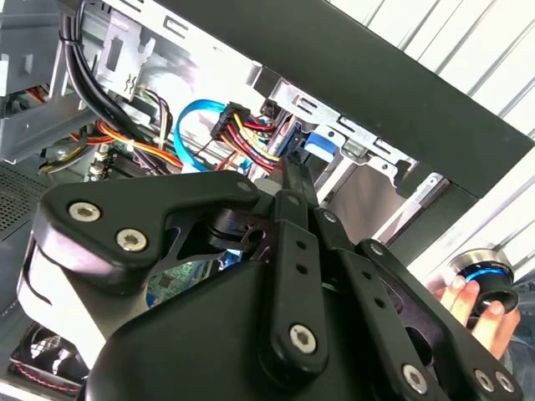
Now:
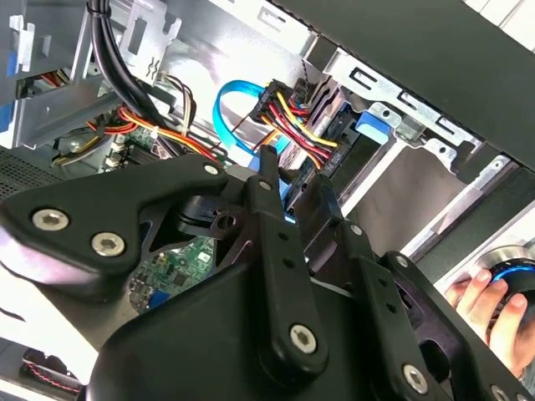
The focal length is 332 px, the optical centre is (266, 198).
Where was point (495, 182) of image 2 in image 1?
[431, 196]
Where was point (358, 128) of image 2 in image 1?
[306, 147]
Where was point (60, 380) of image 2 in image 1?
[46, 378]
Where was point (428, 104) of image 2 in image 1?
[364, 128]
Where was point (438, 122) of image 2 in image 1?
[375, 143]
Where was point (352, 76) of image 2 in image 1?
[294, 102]
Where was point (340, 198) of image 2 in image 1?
hidden
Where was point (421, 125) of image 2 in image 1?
[362, 145]
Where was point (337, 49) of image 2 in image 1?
[279, 79]
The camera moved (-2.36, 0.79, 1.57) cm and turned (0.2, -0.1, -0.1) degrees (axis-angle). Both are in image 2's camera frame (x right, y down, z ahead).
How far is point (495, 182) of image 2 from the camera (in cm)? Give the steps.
Match in image 1: (431, 196)
Lens distortion: small
Corrected for the turn = (431, 196) rotated by (-0.2, 0.1, 0.1) degrees = (432, 197)
Shift in x = 432 - 495 = -63 px
Pixels from centre = 432 - 266 = 166 px
Depth = (focal length · move right - pixels from centre · move ahead) / shift = (332 · (-2.36) - 166 · 1.57) / (-63) = (-783.52 - 260.62) / (-63) = -1044.14 / (-63) = 16.6 cm
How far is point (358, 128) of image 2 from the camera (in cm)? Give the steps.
Match in image 1: (306, 147)
Lens distortion: small
Corrected for the turn = (306, 147) rotated by (-0.2, 0.1, 0.1) degrees = (307, 148)
Shift in x = 307 - 358 = -51 px
Pixels from centre = 307 - 266 = 41 px
Depth = (focal length · move right - pixels from centre · move ahead) / shift = (332 · (-2.36) - 41 · 1.57) / (-51) = (-783.52 - 64.37) / (-51) = -847.89 / (-51) = 16.6 cm
